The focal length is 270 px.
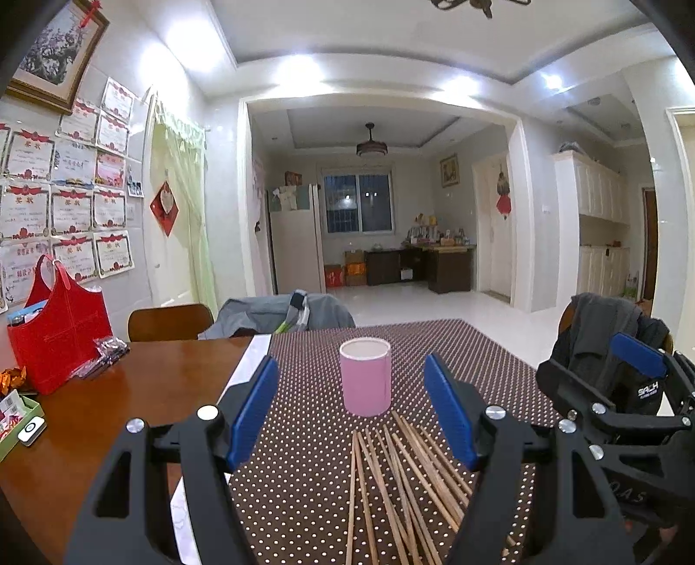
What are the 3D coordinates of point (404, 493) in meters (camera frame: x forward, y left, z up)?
(0.237, -0.063, -0.232)

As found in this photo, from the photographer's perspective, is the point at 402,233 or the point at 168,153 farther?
the point at 402,233

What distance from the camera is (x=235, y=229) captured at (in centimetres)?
223.1

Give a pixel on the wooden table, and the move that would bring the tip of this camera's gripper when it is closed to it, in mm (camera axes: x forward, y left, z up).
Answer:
(130, 391), offset (292, 499, -195)

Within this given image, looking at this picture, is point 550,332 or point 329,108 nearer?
point 550,332

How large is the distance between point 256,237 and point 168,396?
2561 mm

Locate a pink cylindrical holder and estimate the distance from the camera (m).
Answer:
(365,377), 0.374 m

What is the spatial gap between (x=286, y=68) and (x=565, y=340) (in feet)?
8.852

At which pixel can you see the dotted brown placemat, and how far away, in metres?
[456,348], 0.604 metres

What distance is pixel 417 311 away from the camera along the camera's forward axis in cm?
309.5

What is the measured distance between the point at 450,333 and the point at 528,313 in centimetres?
266.1

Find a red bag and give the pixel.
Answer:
(57,330)

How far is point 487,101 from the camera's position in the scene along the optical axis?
2135mm

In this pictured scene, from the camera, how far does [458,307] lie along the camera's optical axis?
3094mm

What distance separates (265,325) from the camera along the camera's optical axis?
34.03 inches

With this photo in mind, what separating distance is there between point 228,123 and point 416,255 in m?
3.625

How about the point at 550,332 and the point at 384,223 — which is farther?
the point at 384,223

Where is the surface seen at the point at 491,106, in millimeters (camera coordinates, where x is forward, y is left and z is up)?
(2166, -1607, 2081)

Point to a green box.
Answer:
(18, 422)

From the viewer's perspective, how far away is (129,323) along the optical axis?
2.743 ft

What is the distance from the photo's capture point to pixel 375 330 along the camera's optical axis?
2.487 ft

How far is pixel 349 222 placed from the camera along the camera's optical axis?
484.7 cm
